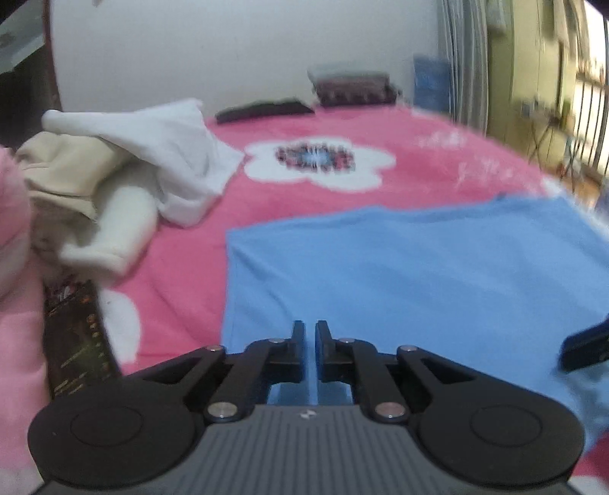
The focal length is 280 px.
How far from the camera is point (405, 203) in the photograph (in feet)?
1.08

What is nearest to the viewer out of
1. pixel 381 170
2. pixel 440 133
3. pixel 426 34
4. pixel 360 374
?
pixel 360 374

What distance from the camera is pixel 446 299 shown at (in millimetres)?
202

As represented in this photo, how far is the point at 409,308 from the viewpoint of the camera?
0.20 m

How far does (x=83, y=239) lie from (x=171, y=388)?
0.933 feet

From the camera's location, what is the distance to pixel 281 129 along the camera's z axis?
0.64 m

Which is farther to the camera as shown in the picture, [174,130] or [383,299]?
[174,130]

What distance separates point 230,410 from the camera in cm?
6.0

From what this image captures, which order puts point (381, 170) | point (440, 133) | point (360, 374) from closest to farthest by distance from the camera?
1. point (360, 374)
2. point (381, 170)
3. point (440, 133)

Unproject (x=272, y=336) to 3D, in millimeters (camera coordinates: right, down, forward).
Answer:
(-23, 49, 188)

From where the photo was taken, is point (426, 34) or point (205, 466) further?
point (426, 34)

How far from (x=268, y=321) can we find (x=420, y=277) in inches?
4.99

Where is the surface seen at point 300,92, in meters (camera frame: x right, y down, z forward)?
(-0.034, -1.035, 1.512)

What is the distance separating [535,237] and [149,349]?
0.40 meters

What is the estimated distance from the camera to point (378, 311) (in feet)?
0.65

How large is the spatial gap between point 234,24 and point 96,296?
5.613ft

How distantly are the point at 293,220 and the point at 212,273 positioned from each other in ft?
0.32

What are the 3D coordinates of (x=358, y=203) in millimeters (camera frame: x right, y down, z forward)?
(63, -71, 332)

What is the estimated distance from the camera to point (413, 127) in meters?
0.61

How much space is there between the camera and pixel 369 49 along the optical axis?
1400 mm

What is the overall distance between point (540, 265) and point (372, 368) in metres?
0.26

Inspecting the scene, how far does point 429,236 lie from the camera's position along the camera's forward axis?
26.4 centimetres

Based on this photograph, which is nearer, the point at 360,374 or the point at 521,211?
the point at 360,374
